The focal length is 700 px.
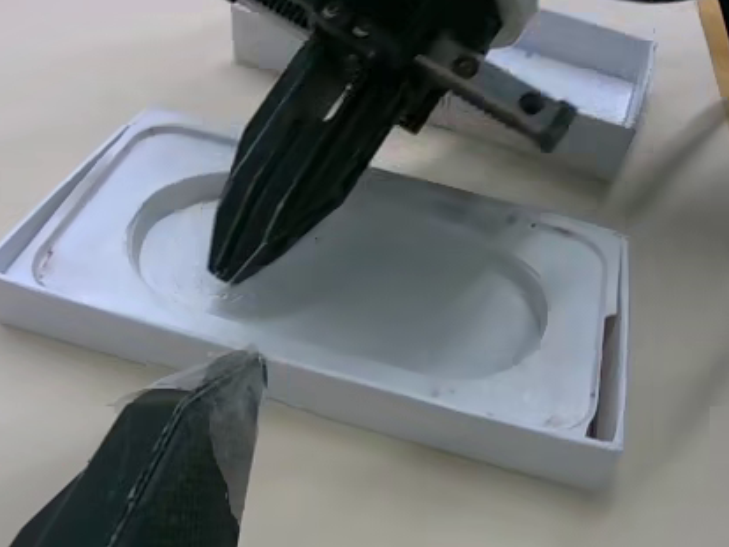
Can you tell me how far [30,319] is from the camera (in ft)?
0.60

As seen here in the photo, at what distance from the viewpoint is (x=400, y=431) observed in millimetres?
171

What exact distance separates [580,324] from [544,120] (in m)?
0.06

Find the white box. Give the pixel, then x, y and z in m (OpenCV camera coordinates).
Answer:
[307,401], at (-0.014, 0.032, 0.173)

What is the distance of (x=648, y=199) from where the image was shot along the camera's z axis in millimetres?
266

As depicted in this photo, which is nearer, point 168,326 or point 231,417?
point 231,417

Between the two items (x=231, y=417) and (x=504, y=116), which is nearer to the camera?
(x=231, y=417)

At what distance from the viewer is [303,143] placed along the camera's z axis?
0.19 m

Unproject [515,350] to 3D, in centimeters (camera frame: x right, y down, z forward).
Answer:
(4.2, 2.2, 19.1)

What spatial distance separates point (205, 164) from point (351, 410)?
3.75 inches

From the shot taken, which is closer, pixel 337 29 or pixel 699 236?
pixel 337 29

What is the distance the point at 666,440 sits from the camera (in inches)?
6.95

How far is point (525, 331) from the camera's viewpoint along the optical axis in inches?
7.71

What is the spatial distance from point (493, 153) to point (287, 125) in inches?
4.47

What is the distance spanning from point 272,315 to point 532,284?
76mm

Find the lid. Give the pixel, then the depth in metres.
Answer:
(578, 76), 0.341 metres

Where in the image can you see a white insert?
(395, 277)

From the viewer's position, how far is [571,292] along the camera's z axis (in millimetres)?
199

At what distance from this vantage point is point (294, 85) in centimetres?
19.0

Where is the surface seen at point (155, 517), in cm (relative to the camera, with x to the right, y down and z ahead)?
(-1.9, 2.3, 6.5)
